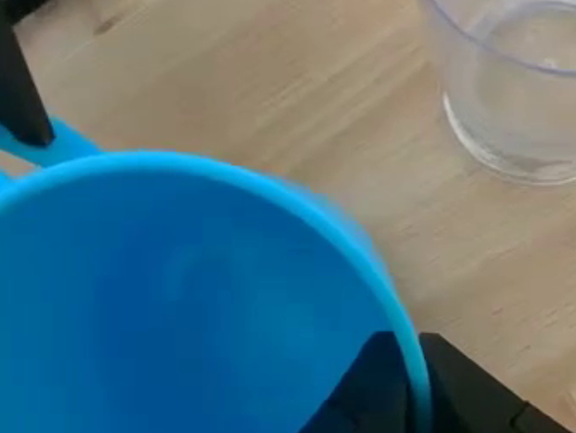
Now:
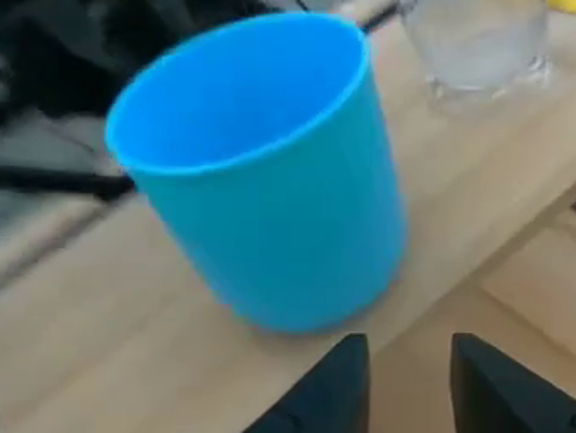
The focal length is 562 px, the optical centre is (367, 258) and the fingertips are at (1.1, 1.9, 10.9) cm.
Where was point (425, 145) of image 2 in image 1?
[420, 207]
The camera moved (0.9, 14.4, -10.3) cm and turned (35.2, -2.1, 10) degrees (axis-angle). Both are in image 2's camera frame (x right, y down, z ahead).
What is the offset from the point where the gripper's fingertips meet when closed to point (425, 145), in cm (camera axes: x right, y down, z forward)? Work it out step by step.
Same point in image 1: (420, 207)
Lens distortion: small
Corrected for the turn = (420, 207) rotated by (-35.2, 2.1, -10) degrees = (474, 568)
Shift in y = 568 - 145 = 423 px
Pixels from centre = 568 - 258 = 310 px
Depth = (focal length * move down - pixels from centre * move ahead) / shift = (562 * 14.4 - 310 * (-10.3)) / 423 = (8092.8 - (-3193)) / 423 = 11285.8 / 423 = 26.7 cm
Right of the camera = (x - centre x) * depth / focal length = (425 - 367) * 26.7 / 562 = 2.8 cm
Down from the camera = (y - centre y) * depth / focal length = (145 - 258) * 26.7 / 562 = -5.4 cm
Offset = (right, down, depth) - fingertips = (2.8, -5.4, 26.7) - (1.1, 1.9, 10.9) = (1.7, -7.3, 15.8) cm
Between the fingers? no
